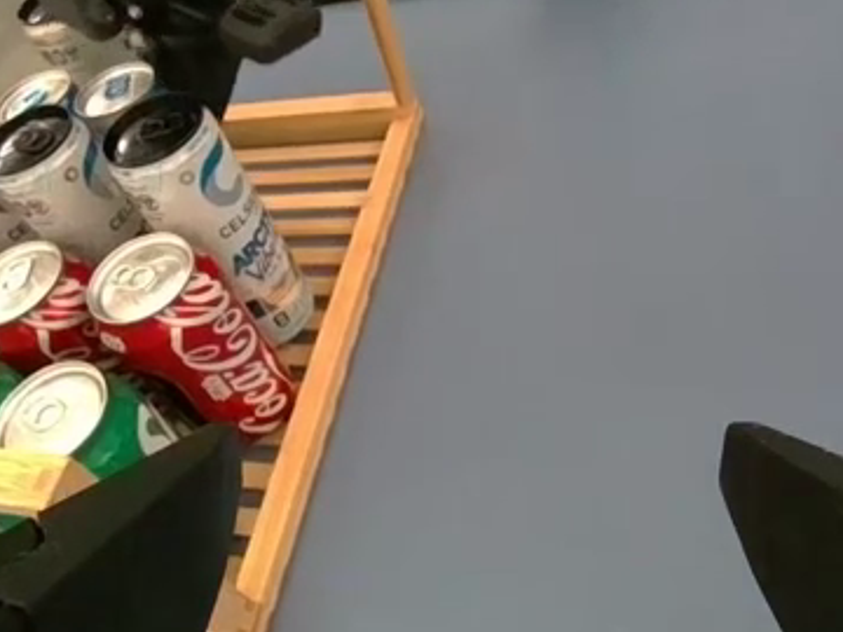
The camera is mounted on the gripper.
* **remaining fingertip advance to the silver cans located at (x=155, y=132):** 26.6 cm
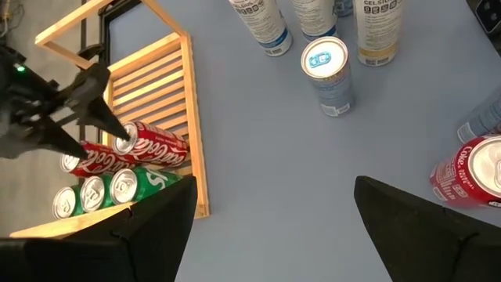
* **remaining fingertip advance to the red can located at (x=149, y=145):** 27.0 cm
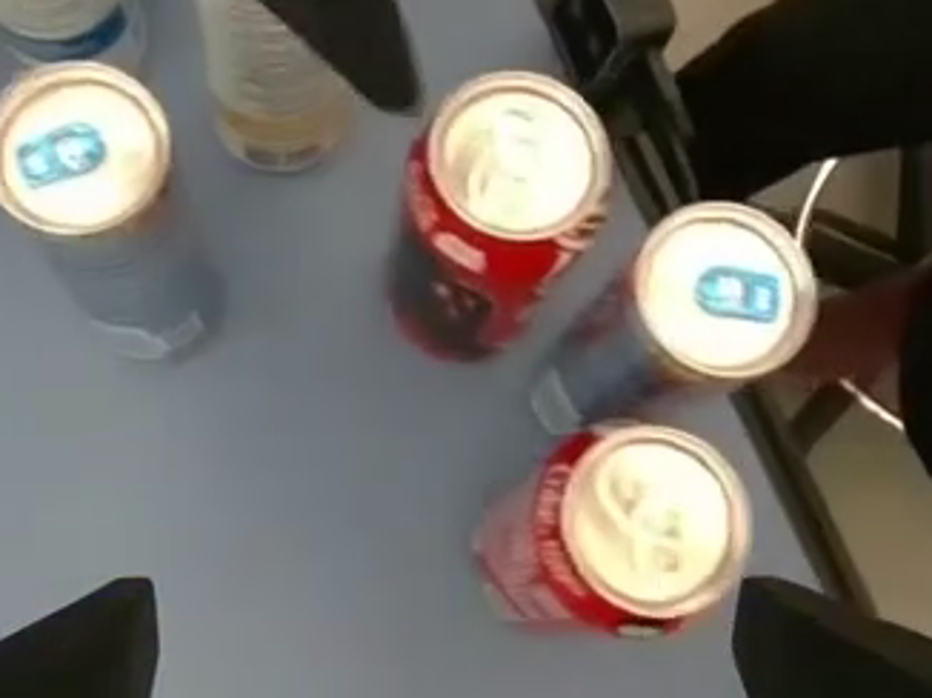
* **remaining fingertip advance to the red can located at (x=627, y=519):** 14.1 cm
